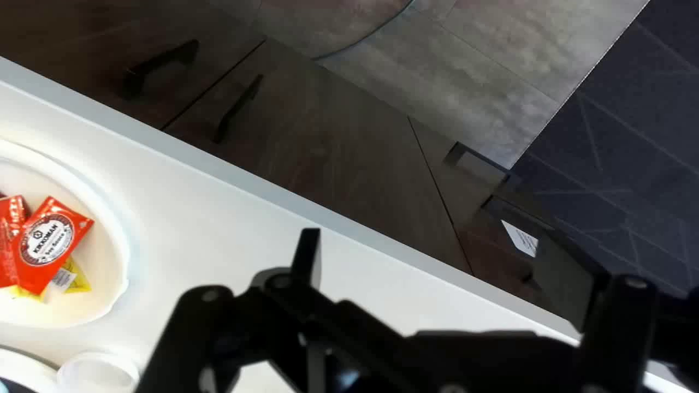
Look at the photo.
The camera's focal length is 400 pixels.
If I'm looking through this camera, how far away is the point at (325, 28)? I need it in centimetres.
About 111.2 centimetres.

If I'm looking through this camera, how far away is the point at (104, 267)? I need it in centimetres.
About 41.9 centimetres.

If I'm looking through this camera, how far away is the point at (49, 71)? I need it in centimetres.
About 41.7 centimetres.

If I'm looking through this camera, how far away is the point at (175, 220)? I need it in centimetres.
About 40.3 centimetres.

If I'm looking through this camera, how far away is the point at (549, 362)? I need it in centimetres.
About 8.7 centimetres.

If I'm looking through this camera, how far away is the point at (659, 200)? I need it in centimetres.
About 138.1 centimetres.

